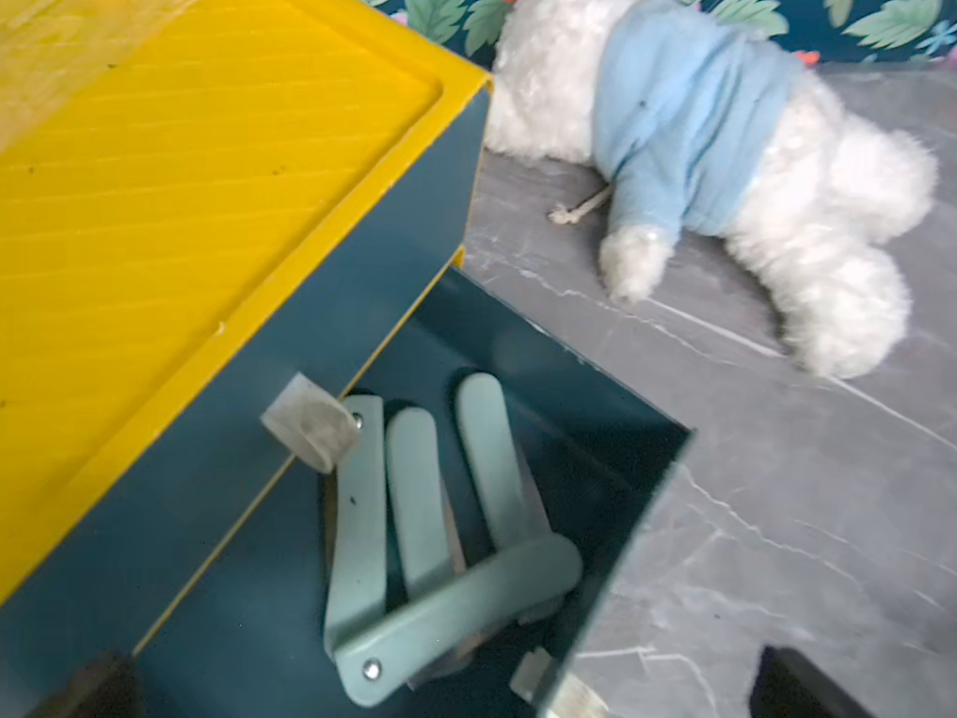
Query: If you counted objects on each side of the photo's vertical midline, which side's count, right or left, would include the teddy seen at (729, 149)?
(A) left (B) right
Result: (B)
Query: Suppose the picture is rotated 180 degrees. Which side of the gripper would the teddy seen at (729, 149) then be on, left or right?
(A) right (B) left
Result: (B)
